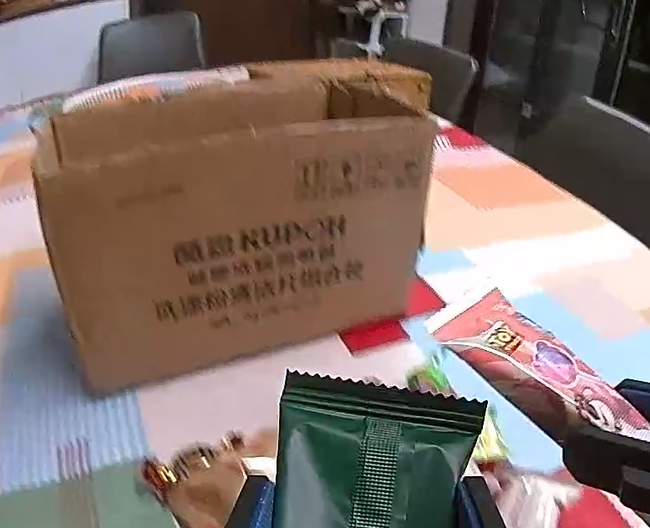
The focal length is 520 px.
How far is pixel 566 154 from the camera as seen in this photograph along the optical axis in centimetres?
74.1

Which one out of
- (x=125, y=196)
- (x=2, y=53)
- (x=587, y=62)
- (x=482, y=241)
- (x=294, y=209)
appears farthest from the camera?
(x=2, y=53)

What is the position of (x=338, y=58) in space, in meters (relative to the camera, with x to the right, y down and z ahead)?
(0.053, -1.030, 2.413)

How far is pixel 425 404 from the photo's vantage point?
0.122m

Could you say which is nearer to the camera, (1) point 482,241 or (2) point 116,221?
(2) point 116,221

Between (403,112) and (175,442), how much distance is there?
0.822ft

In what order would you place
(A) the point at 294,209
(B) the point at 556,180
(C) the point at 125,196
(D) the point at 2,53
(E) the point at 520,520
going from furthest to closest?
(D) the point at 2,53, (B) the point at 556,180, (A) the point at 294,209, (C) the point at 125,196, (E) the point at 520,520

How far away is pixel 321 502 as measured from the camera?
4.22 inches

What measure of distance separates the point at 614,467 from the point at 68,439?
285 mm

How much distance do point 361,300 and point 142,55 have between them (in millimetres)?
1642

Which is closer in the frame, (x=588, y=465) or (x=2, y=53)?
(x=588, y=465)

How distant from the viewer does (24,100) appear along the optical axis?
174.0 cm

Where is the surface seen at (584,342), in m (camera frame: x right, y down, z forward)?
(0.202, 0.055, 0.362)

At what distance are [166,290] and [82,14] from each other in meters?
1.937

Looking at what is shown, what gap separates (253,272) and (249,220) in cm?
3.5

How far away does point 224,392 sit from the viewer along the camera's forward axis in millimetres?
307

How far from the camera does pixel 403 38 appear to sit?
1095mm

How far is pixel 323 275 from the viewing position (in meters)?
0.320

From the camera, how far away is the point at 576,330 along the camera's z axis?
375 mm

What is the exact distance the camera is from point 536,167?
78.4 cm

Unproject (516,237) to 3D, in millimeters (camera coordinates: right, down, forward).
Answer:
(194, -32, 501)

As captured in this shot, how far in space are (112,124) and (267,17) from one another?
7.827ft

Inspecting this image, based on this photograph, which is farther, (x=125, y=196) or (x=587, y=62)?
(x=587, y=62)
